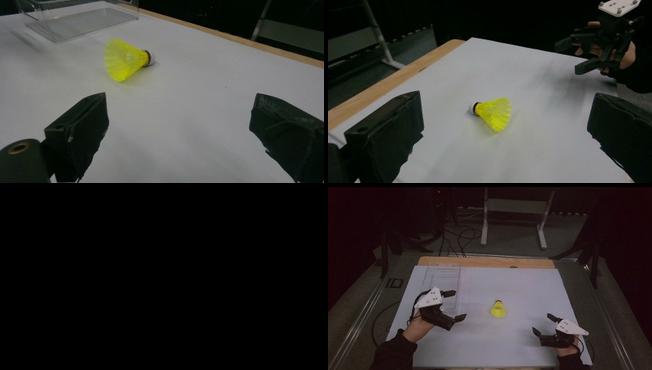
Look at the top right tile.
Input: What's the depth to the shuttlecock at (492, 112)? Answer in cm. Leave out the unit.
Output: 31.9
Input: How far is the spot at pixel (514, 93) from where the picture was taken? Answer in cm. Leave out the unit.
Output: 40.7
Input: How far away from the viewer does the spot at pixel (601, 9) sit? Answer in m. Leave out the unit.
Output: 0.326
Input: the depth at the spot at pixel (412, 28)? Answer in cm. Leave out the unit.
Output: 238.1
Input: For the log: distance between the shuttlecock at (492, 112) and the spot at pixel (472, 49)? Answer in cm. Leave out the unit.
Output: 33.6
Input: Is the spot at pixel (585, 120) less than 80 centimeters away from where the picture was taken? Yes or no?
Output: Yes
